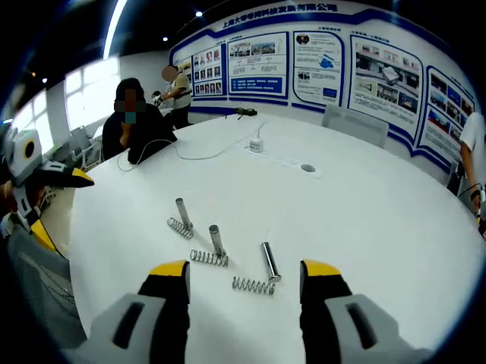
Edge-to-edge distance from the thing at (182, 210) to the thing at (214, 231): 66 mm
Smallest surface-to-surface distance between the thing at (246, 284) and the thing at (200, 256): 21 mm
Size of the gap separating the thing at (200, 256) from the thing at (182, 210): 44 mm
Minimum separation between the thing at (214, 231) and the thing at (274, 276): 51 mm
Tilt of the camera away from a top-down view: 56 deg
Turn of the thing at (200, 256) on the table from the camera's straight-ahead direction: 82 deg
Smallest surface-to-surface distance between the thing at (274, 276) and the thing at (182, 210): 117 mm
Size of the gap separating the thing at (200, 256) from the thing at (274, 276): 48 mm
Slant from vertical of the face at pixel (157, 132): 19 deg
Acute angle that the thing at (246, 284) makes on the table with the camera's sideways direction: 14 deg
